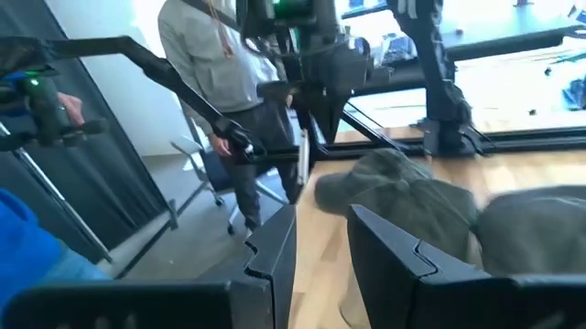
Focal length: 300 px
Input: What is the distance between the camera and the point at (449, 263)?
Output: Estimated at 6.3cm.
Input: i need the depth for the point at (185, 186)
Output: 284.8cm from the camera.
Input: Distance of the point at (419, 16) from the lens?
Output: 50.8cm.
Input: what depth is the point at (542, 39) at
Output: That's 93.4cm.
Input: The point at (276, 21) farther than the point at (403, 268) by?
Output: Around 25.4cm deeper.
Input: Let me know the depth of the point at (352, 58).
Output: 34.1cm from the camera.
